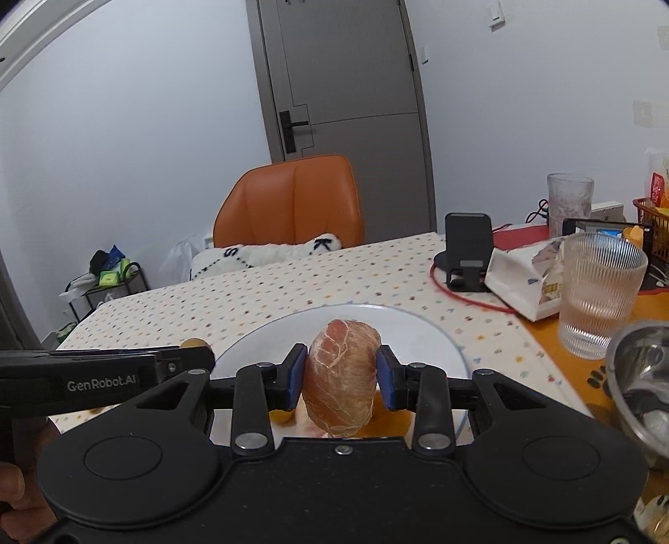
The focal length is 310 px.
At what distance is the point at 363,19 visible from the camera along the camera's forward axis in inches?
51.27

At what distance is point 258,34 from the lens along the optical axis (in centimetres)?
127.4

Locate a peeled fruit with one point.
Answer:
(340,376)

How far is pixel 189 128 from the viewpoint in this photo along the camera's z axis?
1.451 metres

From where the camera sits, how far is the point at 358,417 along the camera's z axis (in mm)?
119

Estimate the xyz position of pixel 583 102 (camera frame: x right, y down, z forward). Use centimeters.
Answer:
(60.1, -43.6, 51.6)

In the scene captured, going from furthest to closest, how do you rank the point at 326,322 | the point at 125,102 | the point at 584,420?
the point at 125,102
the point at 326,322
the point at 584,420

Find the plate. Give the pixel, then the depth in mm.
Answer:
(401, 330), 269 mm

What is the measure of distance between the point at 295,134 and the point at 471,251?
4.736 feet

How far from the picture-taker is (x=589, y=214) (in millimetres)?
335

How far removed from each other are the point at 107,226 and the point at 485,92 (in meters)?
2.190

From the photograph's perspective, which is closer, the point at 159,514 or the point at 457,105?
the point at 159,514

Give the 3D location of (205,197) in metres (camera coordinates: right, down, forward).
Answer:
(-0.793, -0.453, 1.627)

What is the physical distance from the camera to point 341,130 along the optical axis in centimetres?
156.6

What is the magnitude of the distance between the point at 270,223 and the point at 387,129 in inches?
42.15

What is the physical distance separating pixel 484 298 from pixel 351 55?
63.89 inches

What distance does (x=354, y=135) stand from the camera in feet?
5.193

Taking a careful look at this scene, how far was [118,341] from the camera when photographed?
0.379 m

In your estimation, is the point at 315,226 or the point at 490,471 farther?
the point at 315,226
